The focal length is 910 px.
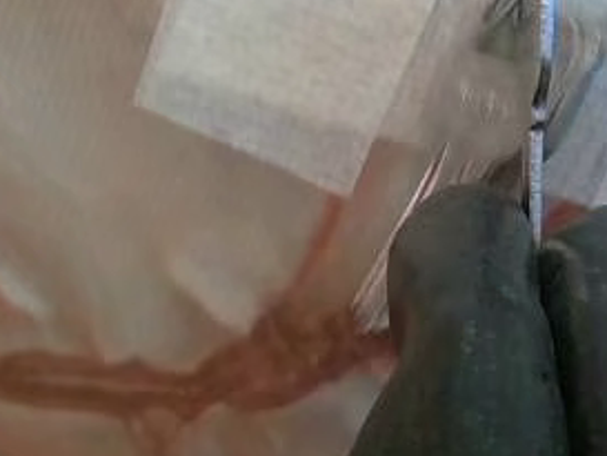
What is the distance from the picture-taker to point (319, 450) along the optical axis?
6.12 inches

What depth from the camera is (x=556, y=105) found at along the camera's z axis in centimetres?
12.4

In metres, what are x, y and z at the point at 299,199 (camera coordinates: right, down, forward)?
(0.000, -0.004, 0.137)

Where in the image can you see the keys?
[530, 78]

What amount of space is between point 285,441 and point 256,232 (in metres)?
0.039

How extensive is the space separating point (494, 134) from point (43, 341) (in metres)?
0.079

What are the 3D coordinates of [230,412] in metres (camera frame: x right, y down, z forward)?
(-0.012, 0.031, 0.154)

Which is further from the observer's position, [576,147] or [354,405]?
[354,405]

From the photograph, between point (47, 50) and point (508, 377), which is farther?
point (47, 50)

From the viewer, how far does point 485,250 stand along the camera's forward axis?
82mm

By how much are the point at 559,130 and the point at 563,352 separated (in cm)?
6.3

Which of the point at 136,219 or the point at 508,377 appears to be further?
the point at 136,219

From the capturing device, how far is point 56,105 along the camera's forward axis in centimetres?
13.6

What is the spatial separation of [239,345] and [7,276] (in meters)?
0.037

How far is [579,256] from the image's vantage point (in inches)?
3.33

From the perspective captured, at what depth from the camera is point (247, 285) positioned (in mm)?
144

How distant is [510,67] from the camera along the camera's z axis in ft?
0.403

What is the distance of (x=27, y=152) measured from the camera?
140 mm
